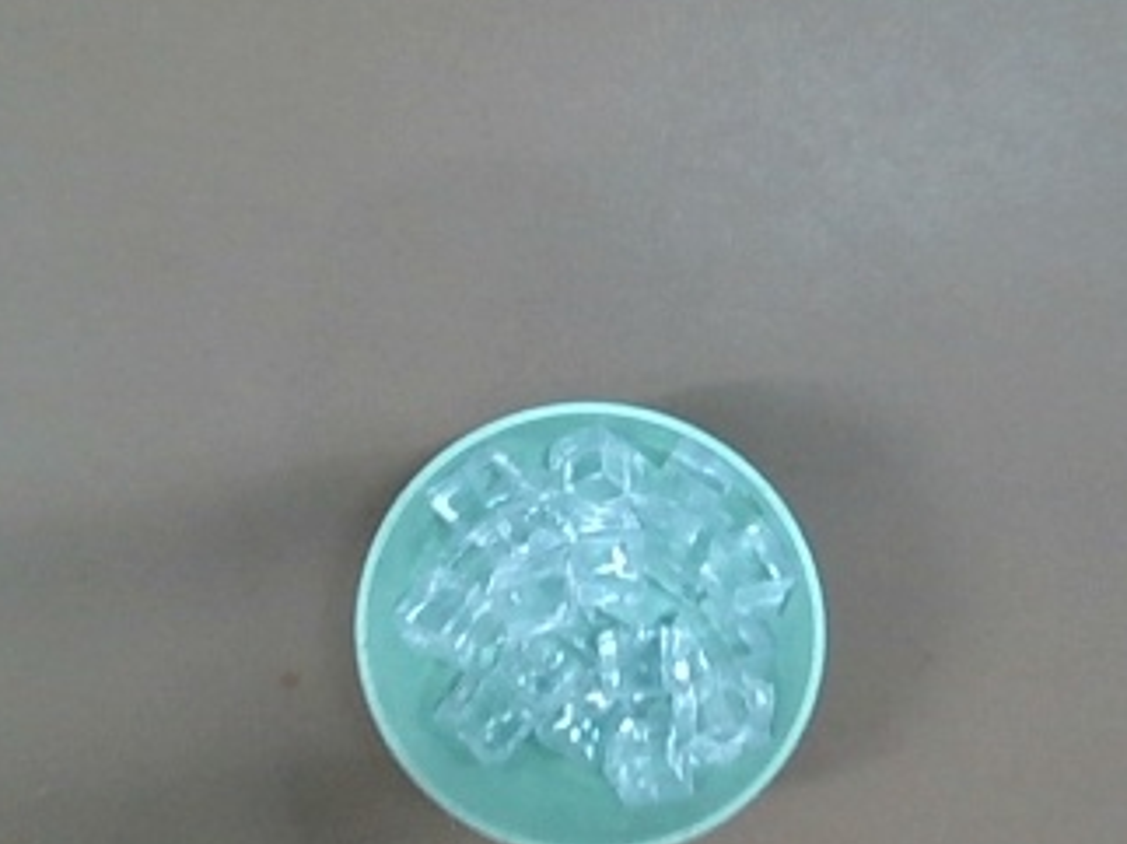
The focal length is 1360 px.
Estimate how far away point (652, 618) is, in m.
0.42
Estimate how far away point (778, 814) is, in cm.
45.5
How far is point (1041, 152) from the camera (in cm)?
42.0
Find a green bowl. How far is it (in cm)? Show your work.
Pixel: (554, 807)
Edges: (355, 632), (824, 632)
Size in the image = 824 - 355 = 469 px
True size ≈ 13.6 cm
Distance from the camera = focal length × true size / size in the image = 1360 × 13.6 / 469 = 39.4 cm
